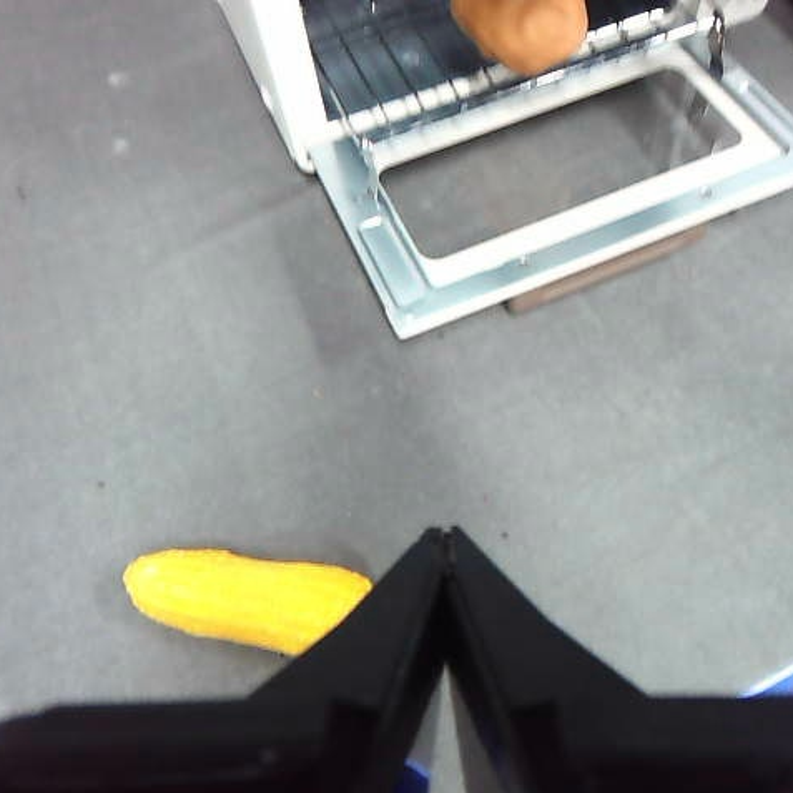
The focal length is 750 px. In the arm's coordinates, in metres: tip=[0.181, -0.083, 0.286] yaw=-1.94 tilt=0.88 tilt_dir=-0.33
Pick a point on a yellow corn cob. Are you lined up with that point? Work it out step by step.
Yellow corn cob: at (248, 600)
Going straight down, the gripper lands at: (477, 747)
Offset right in the picture ≈ -0.108 m
Offset up in the picture ≈ 0.061 m
Picture right, in the arm's axes = (cos(yaw), sin(yaw)) = (cos(-1.94), sin(-1.94)) = (-0.361, -0.933)
Picture up, in the arm's axes = (-sin(yaw), cos(yaw)) = (0.933, -0.361)
Move = offset right × picture right + offset up × picture up = -0.108 × (-0.361, -0.933) + 0.061 × (0.933, -0.361) = (0.096, 0.079) m
New position = tip + move = (0.181, -0.083) + (0.096, 0.079) = (0.277, -0.004) m
Length of the move = √(0.096² + 0.079²) = 0.124 m
Lined up (within 0.02 m)? 0.124 ≥ 0.02, so no
